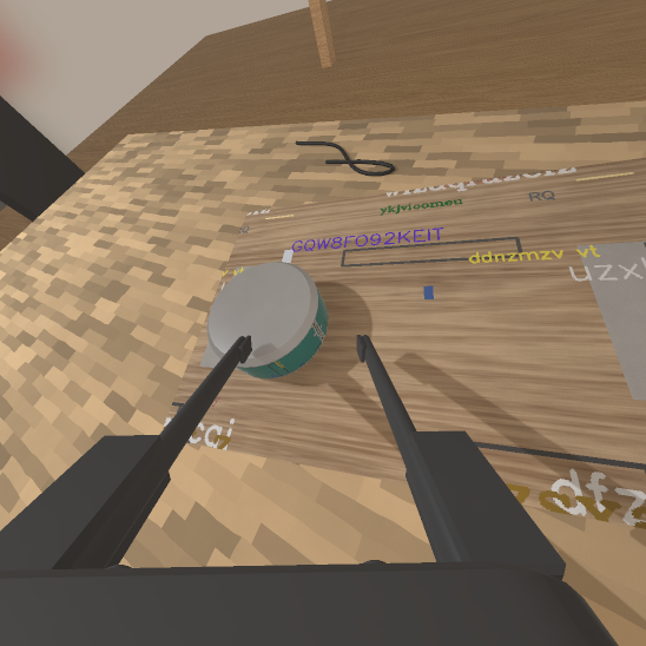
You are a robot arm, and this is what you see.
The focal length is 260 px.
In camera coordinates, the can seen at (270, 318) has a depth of 6.8 in.
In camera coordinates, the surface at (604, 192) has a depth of 7.4 in.
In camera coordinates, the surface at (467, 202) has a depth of 8.6 in.
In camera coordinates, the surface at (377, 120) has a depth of 12.4 in.
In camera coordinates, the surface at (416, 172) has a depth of 10.0 in.
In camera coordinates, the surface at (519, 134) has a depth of 9.4 in.
